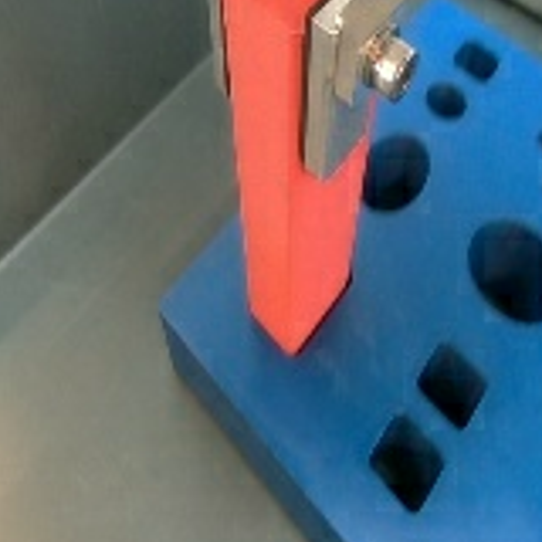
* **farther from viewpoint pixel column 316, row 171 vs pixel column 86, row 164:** pixel column 86, row 164
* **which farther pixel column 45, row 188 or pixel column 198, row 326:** pixel column 45, row 188
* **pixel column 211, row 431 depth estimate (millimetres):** 270
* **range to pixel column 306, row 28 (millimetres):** 113
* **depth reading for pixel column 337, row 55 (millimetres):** 113
